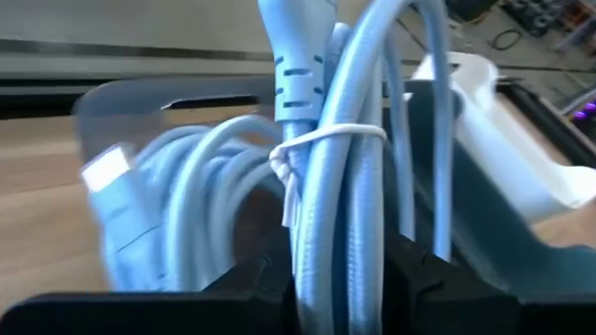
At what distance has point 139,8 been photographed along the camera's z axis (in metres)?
1.684

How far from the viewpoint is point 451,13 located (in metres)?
3.632

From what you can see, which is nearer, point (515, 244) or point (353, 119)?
point (353, 119)

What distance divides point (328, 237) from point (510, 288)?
0.292m

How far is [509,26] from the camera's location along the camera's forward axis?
4.183 metres

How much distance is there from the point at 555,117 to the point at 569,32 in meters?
4.567

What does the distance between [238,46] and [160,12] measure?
0.438 metres

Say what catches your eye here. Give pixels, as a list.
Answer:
- thin white twist tie [349, 129]

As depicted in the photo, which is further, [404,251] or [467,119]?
[467,119]

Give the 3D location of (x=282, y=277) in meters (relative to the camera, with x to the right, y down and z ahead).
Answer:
(-0.003, 0.022, 0.064)

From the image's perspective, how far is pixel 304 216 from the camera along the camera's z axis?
0.220 feet

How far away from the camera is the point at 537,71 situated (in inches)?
142.95

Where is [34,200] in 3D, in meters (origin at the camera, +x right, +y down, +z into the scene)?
(-0.148, 0.018, 0.183)

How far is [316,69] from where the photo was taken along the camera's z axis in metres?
0.078

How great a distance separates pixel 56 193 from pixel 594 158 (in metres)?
0.735

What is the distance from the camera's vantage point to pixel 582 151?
21.17 inches

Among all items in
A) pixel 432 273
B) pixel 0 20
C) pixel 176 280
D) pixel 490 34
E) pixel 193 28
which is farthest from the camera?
pixel 490 34

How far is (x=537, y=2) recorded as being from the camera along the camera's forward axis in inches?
155.72
